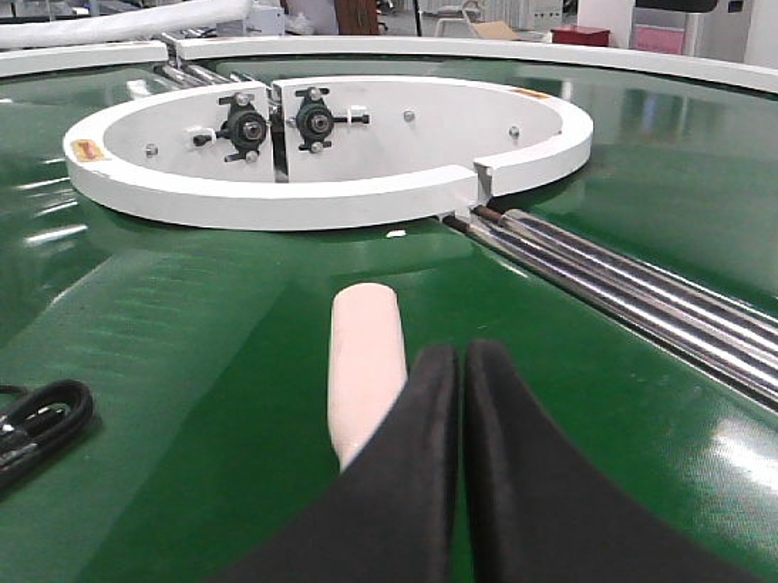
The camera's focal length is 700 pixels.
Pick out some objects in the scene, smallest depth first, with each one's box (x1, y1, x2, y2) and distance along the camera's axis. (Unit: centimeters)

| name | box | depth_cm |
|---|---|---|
| pink cylindrical object | [327, 283, 407, 469] | 35.0 |
| black round valve | [219, 109, 269, 155] | 106.6 |
| black round valve | [296, 100, 334, 145] | 114.0 |

